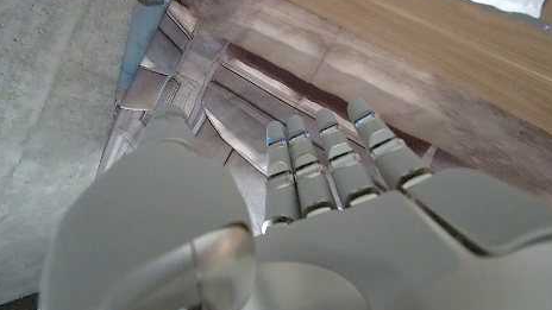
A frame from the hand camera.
Q: Answer this for the image: the surface at (533, 2) closer to the camera than the surface at (271, 21)?
A: Yes B: No
A: A
Q: What's the distance to the surface at (421, 23) from the camera position?
A: 41.8 centimeters B: 66.1 centimeters
A: A
Q: Guess how far the surface at (481, 121) is from the lens.
A: 89.2 centimeters B: 51.2 centimeters
A: B
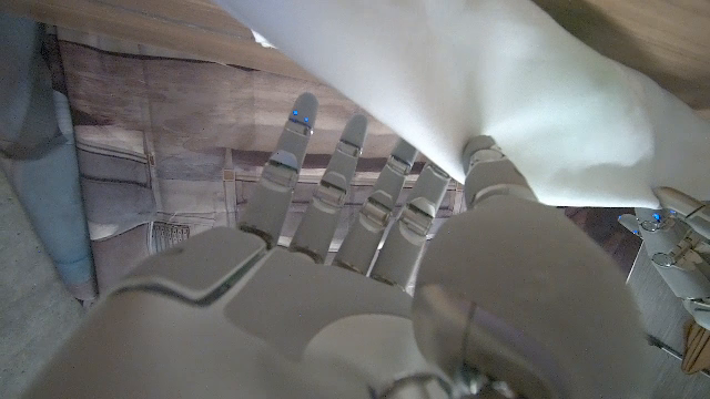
Q: What's the distance to the surface at (277, 116) from the camera position?
A: 104.4 centimeters B: 58.1 centimeters
A: B
Q: Guess how far the surface at (446, 201) is from the lens.
A: 12.6 centimeters B: 22.2 centimeters C: 69.5 centimeters D: 39.3 centimeters
A: C
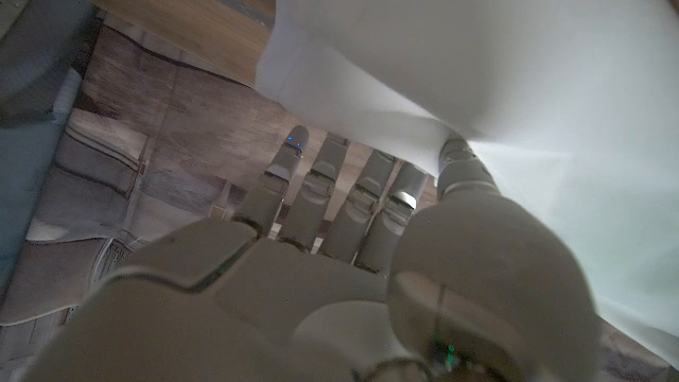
Q: What's the distance to the surface at (236, 57) from the camera position?
A: 19.4 centimeters B: 31.3 centimeters
A: B
Q: Guess how far the surface at (154, 99) is from the lens.
A: 15.9 centimeters B: 27.1 centimeters C: 46.1 centimeters D: 78.6 centimeters
A: C
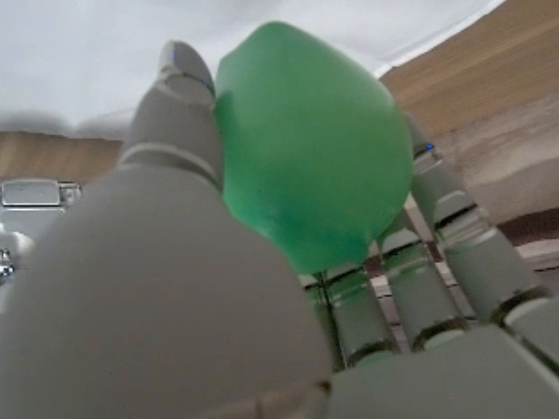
Q: What's the distance to the napkin at (11, 0) from the camera position?
A: 17.6 centimeters B: 11.1 centimeters C: 27.8 centimeters
A: C
Q: Guess how far the surface at (488, 0) is from the lens.
A: 30.4 centimeters B: 63.0 centimeters C: 14.6 centimeters D: 130.9 centimeters
A: A
